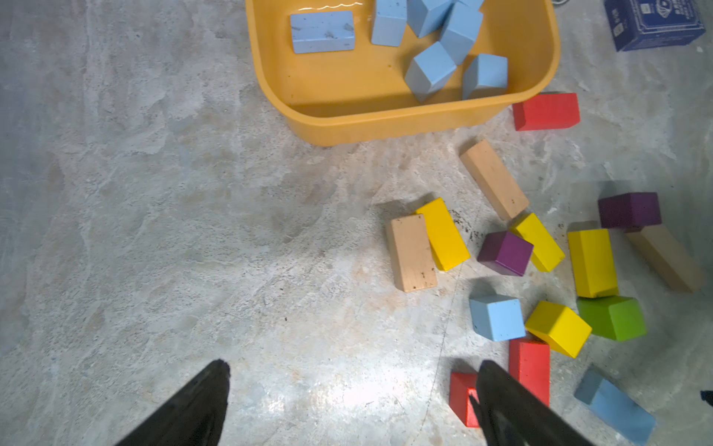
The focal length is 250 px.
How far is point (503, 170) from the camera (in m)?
0.244
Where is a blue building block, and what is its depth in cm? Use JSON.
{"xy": [323, 31], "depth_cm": 24.1}
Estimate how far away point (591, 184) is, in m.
0.266
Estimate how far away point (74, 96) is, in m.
0.234
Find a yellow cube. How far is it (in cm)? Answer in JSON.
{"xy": [555, 324], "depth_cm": 21.7}
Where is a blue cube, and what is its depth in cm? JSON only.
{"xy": [496, 312], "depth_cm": 21.3}
